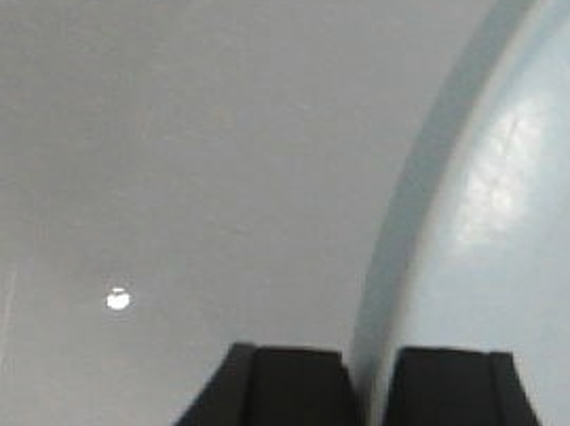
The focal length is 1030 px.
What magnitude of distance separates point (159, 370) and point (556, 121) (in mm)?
136

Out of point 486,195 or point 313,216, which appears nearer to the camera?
point 486,195

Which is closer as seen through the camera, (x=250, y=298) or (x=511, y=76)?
(x=511, y=76)

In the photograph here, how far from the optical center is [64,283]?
0.236 metres

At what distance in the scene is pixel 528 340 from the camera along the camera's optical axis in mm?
141

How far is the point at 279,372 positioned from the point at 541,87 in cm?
5.4

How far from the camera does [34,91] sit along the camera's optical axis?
228 millimetres

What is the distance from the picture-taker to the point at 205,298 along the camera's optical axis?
0.804 ft

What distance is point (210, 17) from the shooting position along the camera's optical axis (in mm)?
235

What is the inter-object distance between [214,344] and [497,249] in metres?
0.122

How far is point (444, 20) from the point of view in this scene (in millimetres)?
249

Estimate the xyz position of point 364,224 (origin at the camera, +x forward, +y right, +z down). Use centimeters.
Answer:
(25.2, 1.9, 0.3)

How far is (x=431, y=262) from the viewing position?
13.4cm

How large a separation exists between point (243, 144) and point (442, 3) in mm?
60

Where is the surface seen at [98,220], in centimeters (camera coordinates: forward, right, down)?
(23.6, -4.1, 0.2)

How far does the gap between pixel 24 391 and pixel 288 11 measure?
0.341 feet

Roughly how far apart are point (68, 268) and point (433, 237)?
0.123 m

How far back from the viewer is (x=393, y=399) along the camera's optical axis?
0.105 meters

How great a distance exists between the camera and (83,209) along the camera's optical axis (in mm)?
235

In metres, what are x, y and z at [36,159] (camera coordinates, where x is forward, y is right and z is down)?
(0.230, -0.053, -0.012)

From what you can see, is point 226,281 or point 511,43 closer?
point 511,43
